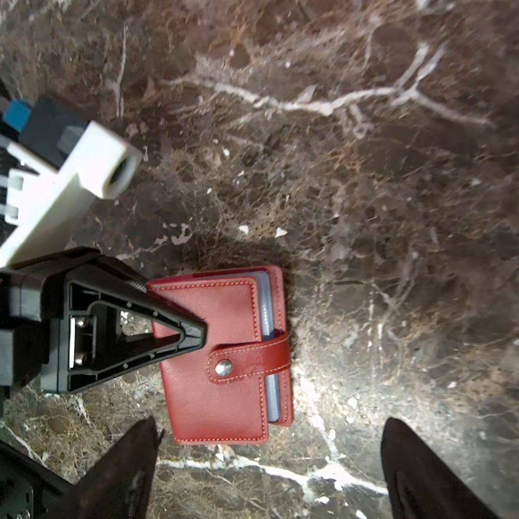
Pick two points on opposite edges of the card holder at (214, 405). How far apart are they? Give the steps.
Actual size ~ 10.5 cm
Edges: (213, 271), (235, 444)
Size in the image = sqrt((235 - 213)**2 + (444 - 271)**2) = 174 px
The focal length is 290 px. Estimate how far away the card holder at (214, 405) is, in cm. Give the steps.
Depth = focal length * actual size / size in the image = 290 * 10.5 / 174 = 17.5 cm
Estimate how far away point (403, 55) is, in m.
0.16
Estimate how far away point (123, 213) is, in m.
0.26
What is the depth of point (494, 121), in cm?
14.8
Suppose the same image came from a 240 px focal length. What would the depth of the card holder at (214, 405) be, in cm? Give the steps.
Depth = focal length * actual size / size in the image = 240 * 10.5 / 174 = 14.5 cm
